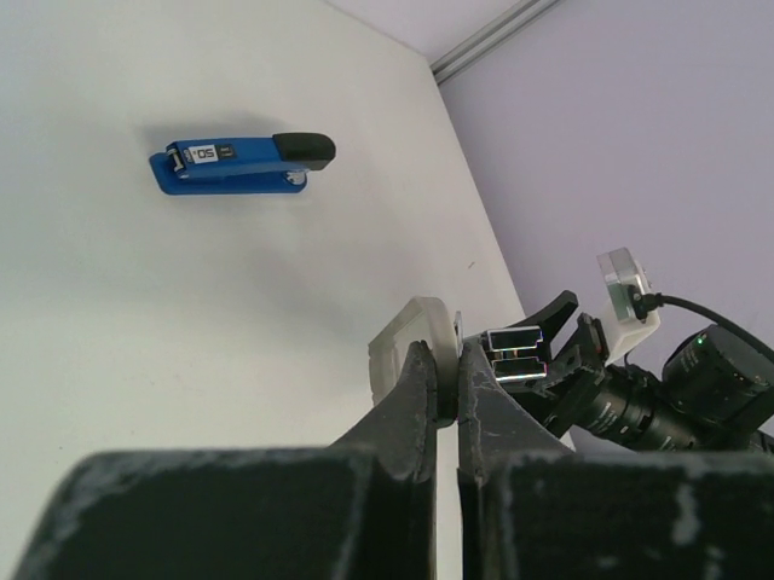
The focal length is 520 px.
What's the overall length of the blue stapler?
A. 0.302 m B. 0.641 m C. 1.360 m D. 0.142 m
D. 0.142 m
How far does the camera sit from the blue stapler?
A. 0.401 m B. 0.628 m
A. 0.401 m
